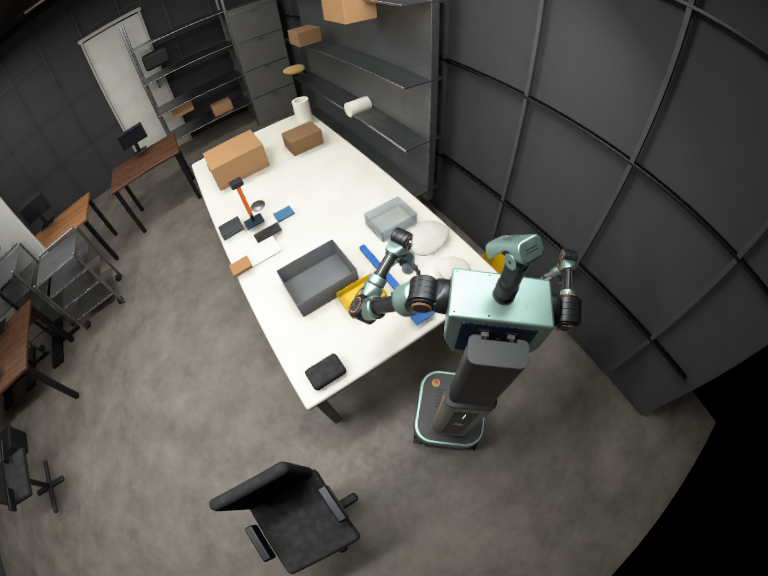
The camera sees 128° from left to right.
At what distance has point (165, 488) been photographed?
1883mm

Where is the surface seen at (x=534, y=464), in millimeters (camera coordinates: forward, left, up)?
(1909, -996, -1168)

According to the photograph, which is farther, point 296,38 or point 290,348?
point 296,38

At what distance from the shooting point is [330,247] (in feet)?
6.292

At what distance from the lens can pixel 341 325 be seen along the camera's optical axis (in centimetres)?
173.0

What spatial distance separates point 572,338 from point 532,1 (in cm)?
230.2

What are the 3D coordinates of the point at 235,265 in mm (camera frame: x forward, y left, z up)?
(1940, 899, 136)

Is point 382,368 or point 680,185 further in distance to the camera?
point 382,368

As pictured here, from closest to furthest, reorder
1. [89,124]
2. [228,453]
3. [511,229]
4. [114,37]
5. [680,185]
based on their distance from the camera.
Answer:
[680,185], [228,453], [511,229], [114,37], [89,124]

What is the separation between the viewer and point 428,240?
1933mm

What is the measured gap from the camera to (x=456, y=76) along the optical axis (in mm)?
1970

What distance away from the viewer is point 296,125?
2866 millimetres

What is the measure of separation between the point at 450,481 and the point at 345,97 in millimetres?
3015

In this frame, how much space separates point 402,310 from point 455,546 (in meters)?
1.684

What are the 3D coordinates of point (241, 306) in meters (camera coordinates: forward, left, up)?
(2.715, 1.201, -0.156)

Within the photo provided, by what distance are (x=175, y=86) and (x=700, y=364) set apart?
637.4 cm

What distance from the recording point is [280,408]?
223.6 centimetres

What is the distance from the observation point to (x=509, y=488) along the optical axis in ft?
6.047

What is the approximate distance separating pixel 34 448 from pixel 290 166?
12.923ft

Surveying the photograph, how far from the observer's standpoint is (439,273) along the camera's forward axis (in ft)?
6.127

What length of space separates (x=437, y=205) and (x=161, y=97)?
4.210m

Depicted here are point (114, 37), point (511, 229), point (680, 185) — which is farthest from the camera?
point (114, 37)
